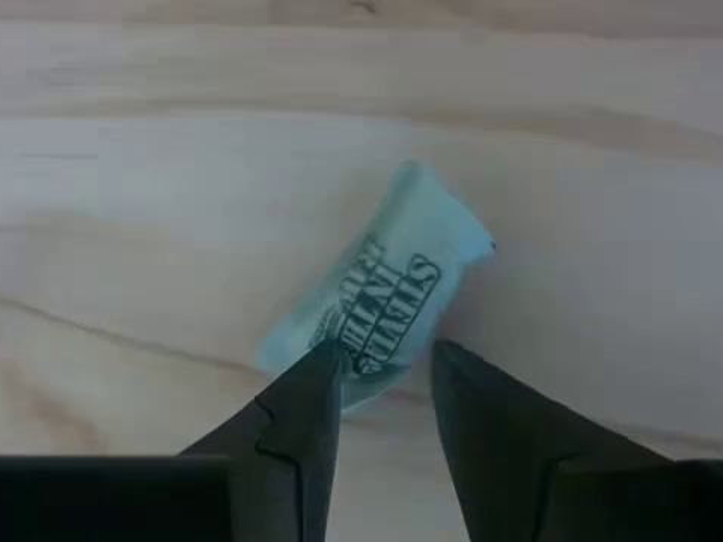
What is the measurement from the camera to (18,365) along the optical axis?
0.128m

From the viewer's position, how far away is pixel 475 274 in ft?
0.340

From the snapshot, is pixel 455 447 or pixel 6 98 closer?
pixel 455 447

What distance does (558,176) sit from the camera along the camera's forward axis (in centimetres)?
9.8

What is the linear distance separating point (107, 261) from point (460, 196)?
8.6 centimetres

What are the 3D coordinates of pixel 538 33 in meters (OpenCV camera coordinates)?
(0.034, -0.045, 0.094)

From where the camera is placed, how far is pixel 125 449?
0.414 ft

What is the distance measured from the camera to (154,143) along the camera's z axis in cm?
11.1

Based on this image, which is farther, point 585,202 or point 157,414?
point 157,414

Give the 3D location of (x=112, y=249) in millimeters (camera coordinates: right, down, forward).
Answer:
(-61, -5, 117)

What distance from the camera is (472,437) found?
82 mm

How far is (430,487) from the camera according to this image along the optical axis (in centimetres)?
11.3

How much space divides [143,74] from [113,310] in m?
0.057

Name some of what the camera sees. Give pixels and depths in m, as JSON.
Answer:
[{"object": "counter", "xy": [85, 181], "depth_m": 0.115}]

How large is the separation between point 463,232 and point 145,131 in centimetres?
7.6

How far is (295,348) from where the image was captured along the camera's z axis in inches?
4.33

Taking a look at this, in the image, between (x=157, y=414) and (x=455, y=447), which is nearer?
(x=455, y=447)
